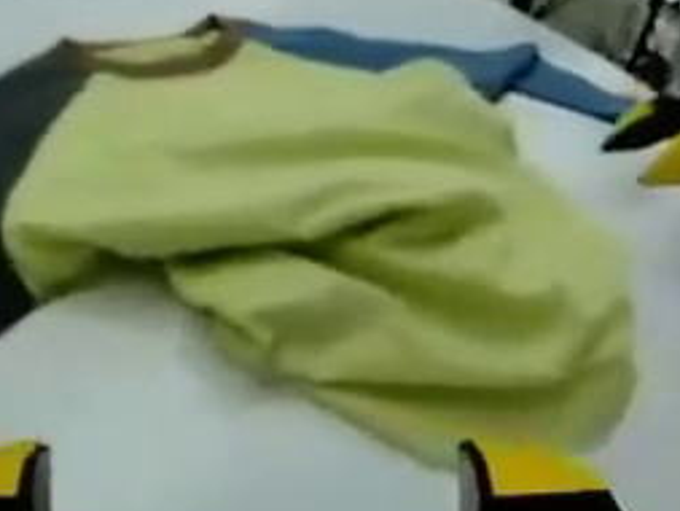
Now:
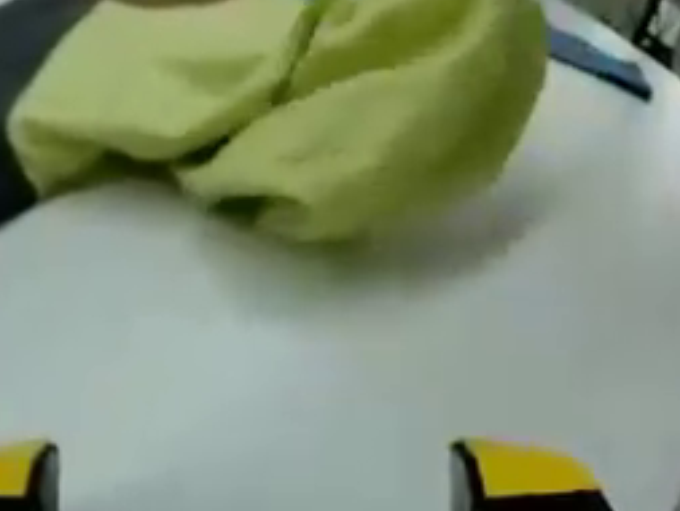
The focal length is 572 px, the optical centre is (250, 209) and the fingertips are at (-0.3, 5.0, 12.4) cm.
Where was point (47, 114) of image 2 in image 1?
[40, 208]
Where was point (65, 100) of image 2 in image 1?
[59, 191]
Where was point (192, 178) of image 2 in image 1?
[187, 279]
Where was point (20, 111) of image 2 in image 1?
[13, 205]
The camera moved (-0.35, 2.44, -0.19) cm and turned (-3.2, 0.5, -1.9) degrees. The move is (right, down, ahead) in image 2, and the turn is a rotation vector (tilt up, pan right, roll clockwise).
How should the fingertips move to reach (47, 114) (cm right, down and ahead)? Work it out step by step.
In image 1: (40, 208)
Lens distortion: too large to triangulate
Depth by eye: about 21.1 cm
Right of the camera: about -7.9 cm
Down from the camera: about -3.7 cm
Offset = (right, down, depth) - fingertips = (-7.9, -3.7, 21.1) - (-0.3, 5.0, 12.4) = (-7.6, -8.7, 8.7) cm
Between the fingers? no
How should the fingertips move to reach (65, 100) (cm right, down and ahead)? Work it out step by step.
In image 1: (59, 191)
Lens distortion: too large to triangulate
Depth by eye: about 22.9 cm
Right of the camera: about -7.8 cm
Down from the camera: about -4.6 cm
Offset = (right, down, depth) - fingertips = (-7.8, -4.6, 22.9) - (-0.3, 5.0, 12.4) = (-7.5, -9.6, 10.5) cm
Between the fingers? no
